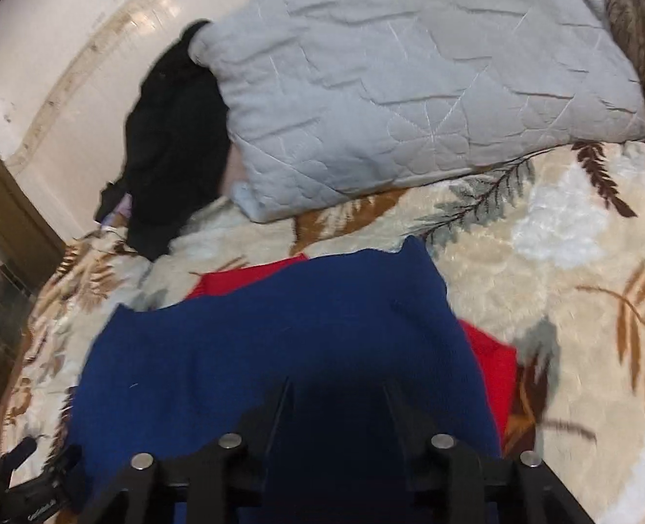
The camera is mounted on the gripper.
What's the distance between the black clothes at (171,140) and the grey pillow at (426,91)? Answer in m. 0.381
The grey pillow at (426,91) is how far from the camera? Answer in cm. 24.2
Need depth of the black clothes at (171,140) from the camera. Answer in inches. 16.4
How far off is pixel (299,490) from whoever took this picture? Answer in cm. 11.7
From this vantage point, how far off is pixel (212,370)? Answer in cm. 20.1
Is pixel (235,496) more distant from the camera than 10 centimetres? nope
